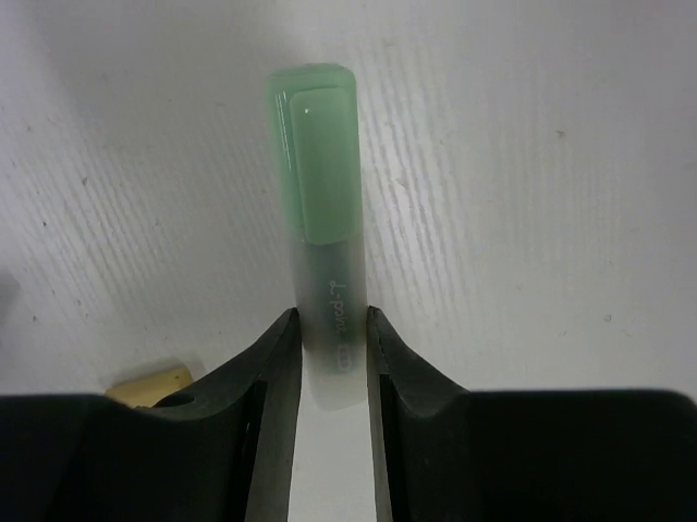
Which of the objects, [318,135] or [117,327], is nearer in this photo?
[318,135]

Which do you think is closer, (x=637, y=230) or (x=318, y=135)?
(x=318, y=135)

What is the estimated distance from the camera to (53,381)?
167 millimetres

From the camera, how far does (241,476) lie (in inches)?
2.56

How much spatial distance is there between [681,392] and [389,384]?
208 mm

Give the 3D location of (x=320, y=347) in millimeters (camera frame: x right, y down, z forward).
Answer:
(-10, 27, 140)

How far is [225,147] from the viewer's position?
14.5 centimetres

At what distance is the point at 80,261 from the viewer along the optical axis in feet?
0.499

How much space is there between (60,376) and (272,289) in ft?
0.298

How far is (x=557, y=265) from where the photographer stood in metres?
0.177

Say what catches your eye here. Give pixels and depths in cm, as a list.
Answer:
- green highlighter (318, 208): 11.5 cm
- small yellow block (147, 381): 16.7 cm

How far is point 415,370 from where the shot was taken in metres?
0.090

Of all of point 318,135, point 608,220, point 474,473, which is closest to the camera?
point 474,473

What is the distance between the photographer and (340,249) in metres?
0.124

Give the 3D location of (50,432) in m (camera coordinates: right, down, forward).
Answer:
(-0.023, 0.013, 0.032)

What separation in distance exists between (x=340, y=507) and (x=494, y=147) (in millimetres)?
181

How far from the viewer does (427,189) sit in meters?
0.158
